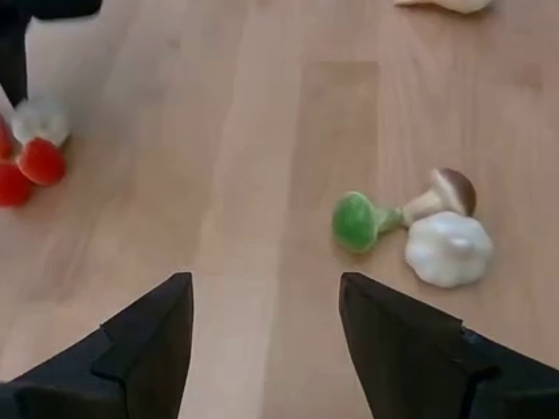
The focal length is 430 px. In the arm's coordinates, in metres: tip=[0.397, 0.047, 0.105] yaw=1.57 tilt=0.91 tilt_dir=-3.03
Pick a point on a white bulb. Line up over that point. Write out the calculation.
White bulb: at (448, 247)
Going straight down, the gripper lands at: (285, 385)
Gap right in the image ≈ 0.078 m
Gap up in the image ≈ 0.050 m
Image right, in the arm's axes = (cos(yaw), sin(yaw)) = (cos(1.57), sin(1.57)) = (0.001, 1.000)
Image up, in the arm's axes = (-sin(yaw), cos(yaw)) = (-1.000, 0.001)
Move = gap right × image right + gap up × image up = 0.078 × (0.001, 1.000) + 0.050 × (-1.000, 0.001) = (-0.050, 0.078) m
Goal = tip + move = (0.397, 0.047) + (-0.050, 0.078) = (0.347, 0.125) m
Length of the move = √((-0.050)² + 0.078²) = 0.093 m
Lined up already (within 0.02 m)? 0.093 ≥ 0.02, so no
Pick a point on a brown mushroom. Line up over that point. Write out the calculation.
Brown mushroom: at (447, 190)
Going straight down, the gripper lands at: (285, 385)
Gap right in the image ≈ 0.085 m
Gap up in the image ≈ 0.081 m
Image right, in the arm's axes = (cos(yaw), sin(yaw)) = (cos(1.57), sin(1.57)) = (0.001, 1.000)
Image up, in the arm's axes = (-sin(yaw), cos(yaw)) = (-1.000, 0.001)
Move = gap right × image right + gap up × image up = 0.085 × (0.001, 1.000) + 0.081 × (-1.000, 0.001) = (-0.081, 0.085) m
Goal = tip + move = (0.397, 0.047) + (-0.081, 0.085) = (0.316, 0.132) m
Length of the move = √((-0.081)² + 0.085²) = 0.117 m
Lined up already (within 0.02 m)? 0.117 ≥ 0.02, so no
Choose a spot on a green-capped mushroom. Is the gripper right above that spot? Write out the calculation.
Green-capped mushroom: at (366, 220)
Going straight down, the gripper lands at: (285, 385)
Gap right in the image ≈ 0.045 m
Gap up in the image ≈ 0.069 m
Image right, in the arm's axes = (cos(yaw), sin(yaw)) = (cos(1.57), sin(1.57)) = (0.001, 1.000)
Image up, in the arm's axes = (-sin(yaw), cos(yaw)) = (-1.000, 0.001)
Move = gap right × image right + gap up × image up = 0.045 × (0.001, 1.000) + 0.069 × (-1.000, 0.001) = (-0.069, 0.045) m
Goal = tip + move = (0.397, 0.047) + (-0.069, 0.045) = (0.328, 0.092) m
Length of the move = √((-0.069)² + 0.045²) = 0.082 m
Lined up (within 0.02 m)? 0.082 ≥ 0.02, so no
